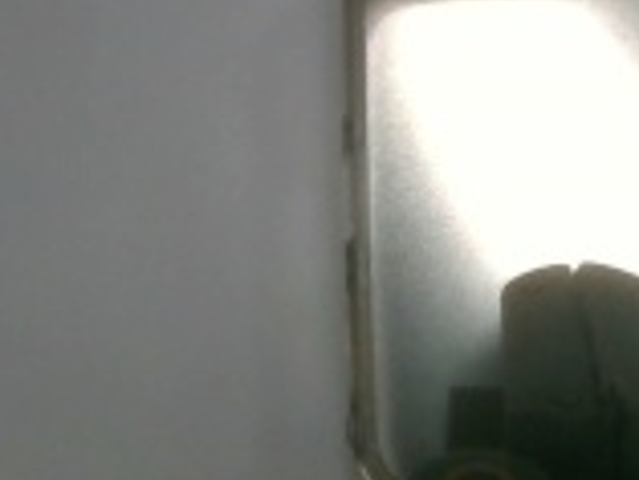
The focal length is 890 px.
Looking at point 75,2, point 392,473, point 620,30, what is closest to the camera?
point 392,473

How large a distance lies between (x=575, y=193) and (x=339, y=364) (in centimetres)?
3.3

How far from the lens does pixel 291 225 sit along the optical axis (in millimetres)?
122

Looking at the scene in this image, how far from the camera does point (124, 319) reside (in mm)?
122

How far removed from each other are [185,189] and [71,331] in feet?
0.078

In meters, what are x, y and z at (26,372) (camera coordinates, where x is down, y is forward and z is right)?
(0.017, 0.122, -0.037)

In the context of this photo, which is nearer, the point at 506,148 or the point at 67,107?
the point at 506,148

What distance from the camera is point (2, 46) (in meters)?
0.136

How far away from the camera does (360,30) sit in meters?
0.111

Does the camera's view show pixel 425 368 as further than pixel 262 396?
No

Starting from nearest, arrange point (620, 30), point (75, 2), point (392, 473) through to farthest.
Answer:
point (392, 473) < point (620, 30) < point (75, 2)

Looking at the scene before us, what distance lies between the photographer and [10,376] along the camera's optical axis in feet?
0.401

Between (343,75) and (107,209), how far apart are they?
0.037m

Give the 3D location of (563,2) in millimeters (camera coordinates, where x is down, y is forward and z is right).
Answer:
(-30, 110, 31)

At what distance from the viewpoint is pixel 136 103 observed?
0.131 metres

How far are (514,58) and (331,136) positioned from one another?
2.6 cm

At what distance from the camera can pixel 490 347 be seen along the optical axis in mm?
95

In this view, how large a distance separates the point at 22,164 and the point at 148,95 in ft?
0.063

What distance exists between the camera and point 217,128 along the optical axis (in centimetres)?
12.8

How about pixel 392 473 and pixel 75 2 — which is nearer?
pixel 392 473

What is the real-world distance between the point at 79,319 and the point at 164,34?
4.2cm

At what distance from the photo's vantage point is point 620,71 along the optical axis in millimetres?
108

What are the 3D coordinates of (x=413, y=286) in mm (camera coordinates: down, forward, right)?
(5, 98, 11)
